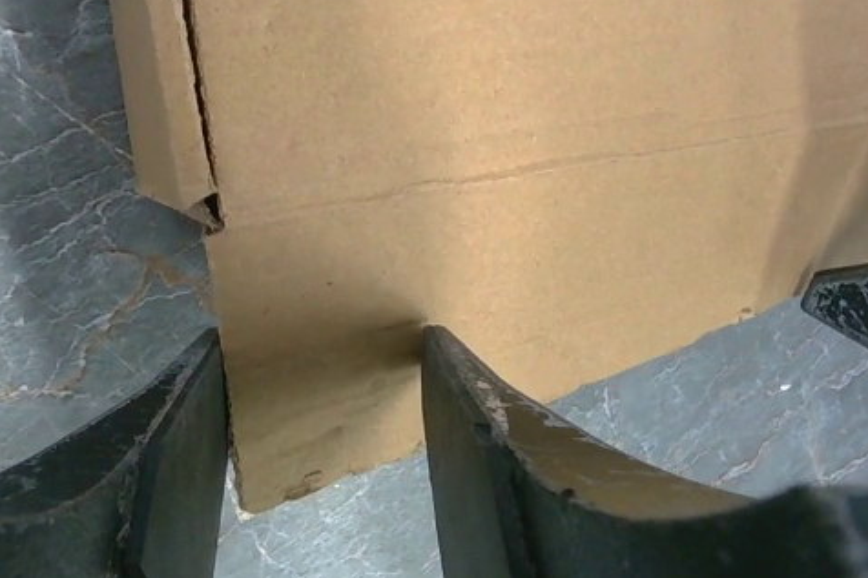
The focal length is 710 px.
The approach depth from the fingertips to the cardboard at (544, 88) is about 4 centimetres.
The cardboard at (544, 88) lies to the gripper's right.
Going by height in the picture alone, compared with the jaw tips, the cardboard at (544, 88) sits higher.
